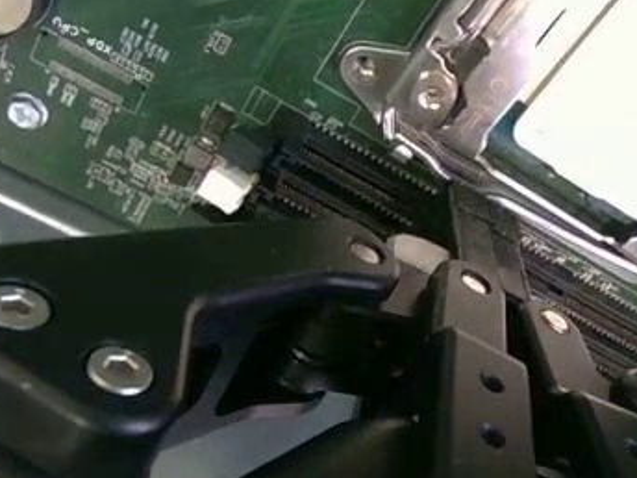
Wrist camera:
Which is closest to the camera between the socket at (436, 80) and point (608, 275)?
The socket at (436, 80)

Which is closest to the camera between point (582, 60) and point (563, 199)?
Point (582, 60)

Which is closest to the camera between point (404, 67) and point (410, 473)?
Point (410, 473)

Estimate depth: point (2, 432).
7.2 centimetres

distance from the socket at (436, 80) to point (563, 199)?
4.1 centimetres

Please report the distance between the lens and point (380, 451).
8.3 centimetres

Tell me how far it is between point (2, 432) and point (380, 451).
3.9 centimetres

